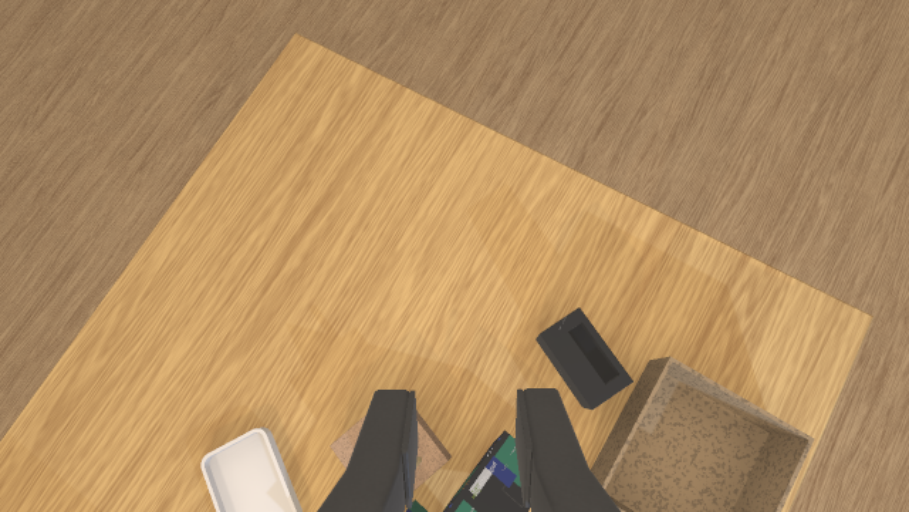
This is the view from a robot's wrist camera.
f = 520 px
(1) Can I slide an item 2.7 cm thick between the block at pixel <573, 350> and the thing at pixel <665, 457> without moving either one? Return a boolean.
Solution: False
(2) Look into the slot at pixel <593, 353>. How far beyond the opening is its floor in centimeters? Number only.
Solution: 1.2
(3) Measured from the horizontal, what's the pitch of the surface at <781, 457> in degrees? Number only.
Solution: 90
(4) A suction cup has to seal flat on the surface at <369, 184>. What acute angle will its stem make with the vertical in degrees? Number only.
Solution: 0
